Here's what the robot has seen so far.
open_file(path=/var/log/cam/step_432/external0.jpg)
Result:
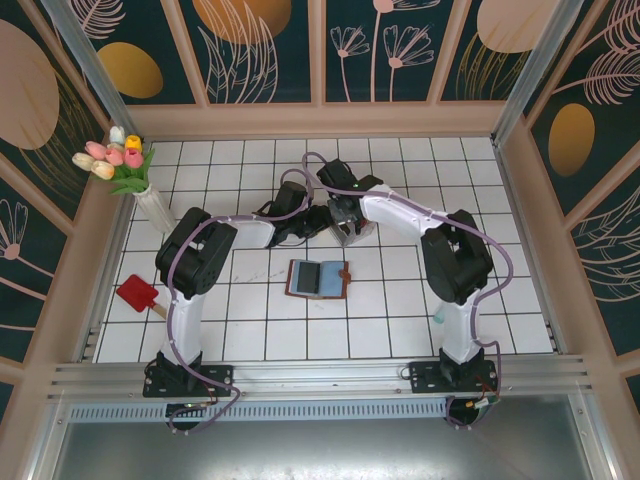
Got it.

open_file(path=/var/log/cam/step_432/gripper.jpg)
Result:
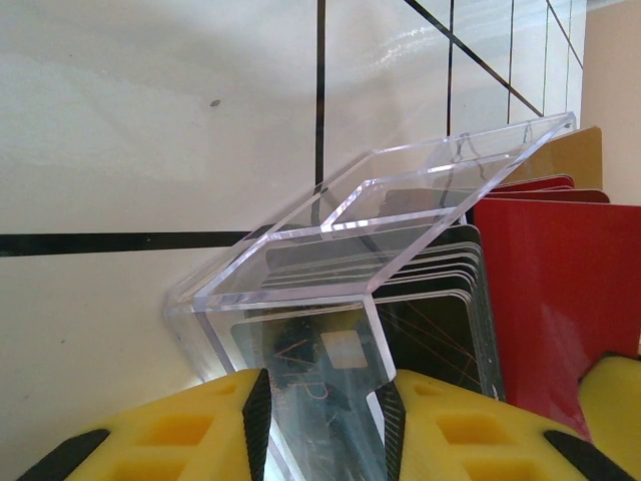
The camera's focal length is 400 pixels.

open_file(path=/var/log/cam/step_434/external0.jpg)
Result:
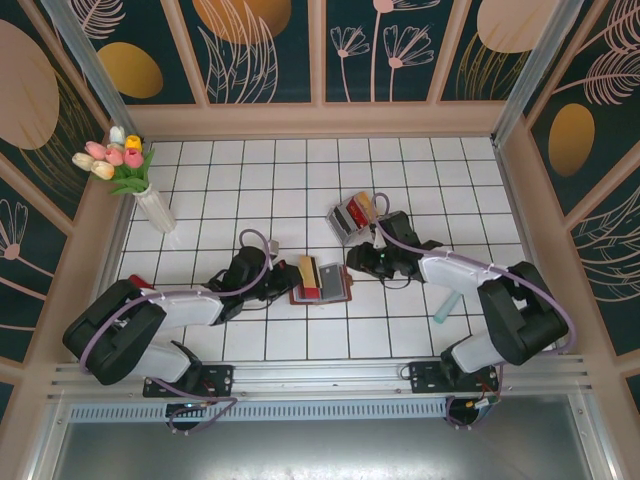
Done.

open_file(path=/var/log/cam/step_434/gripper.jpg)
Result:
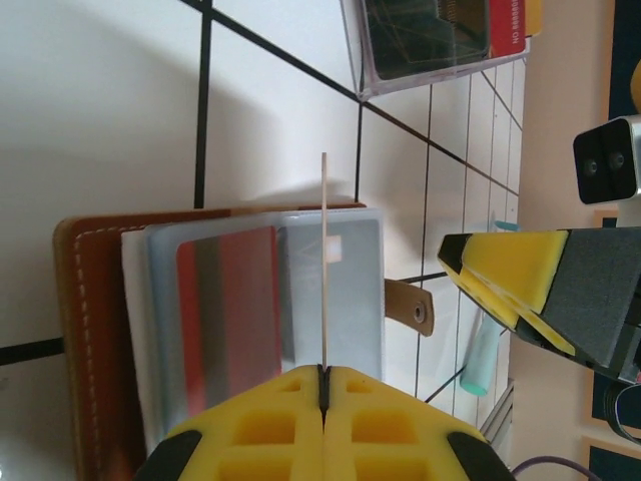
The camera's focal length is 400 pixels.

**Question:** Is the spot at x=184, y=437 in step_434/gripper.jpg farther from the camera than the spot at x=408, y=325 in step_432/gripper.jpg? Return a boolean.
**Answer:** False

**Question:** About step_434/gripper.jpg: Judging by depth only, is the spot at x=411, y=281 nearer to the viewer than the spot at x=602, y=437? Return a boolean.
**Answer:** True

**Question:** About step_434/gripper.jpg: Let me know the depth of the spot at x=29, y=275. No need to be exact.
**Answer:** Around 0.09 m.

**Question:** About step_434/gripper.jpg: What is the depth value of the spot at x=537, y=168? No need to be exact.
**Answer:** Around 0.63 m.

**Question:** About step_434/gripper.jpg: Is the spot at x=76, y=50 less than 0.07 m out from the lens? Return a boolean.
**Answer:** False

